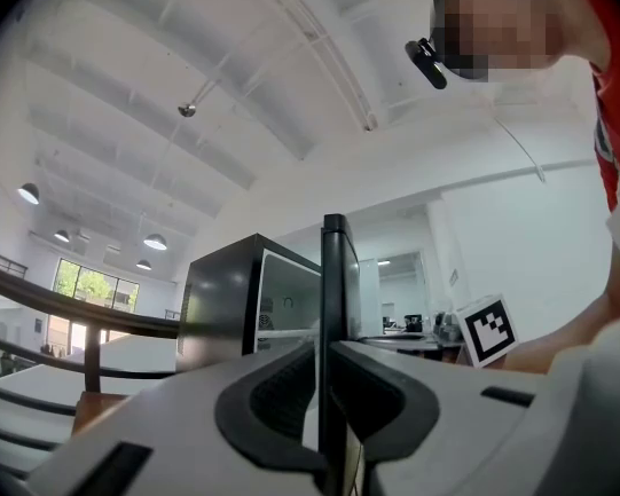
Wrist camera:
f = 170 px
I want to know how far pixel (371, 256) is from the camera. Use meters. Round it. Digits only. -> 3.7
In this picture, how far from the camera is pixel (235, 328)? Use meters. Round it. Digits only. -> 0.3
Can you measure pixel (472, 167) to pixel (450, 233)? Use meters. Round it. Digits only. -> 0.7
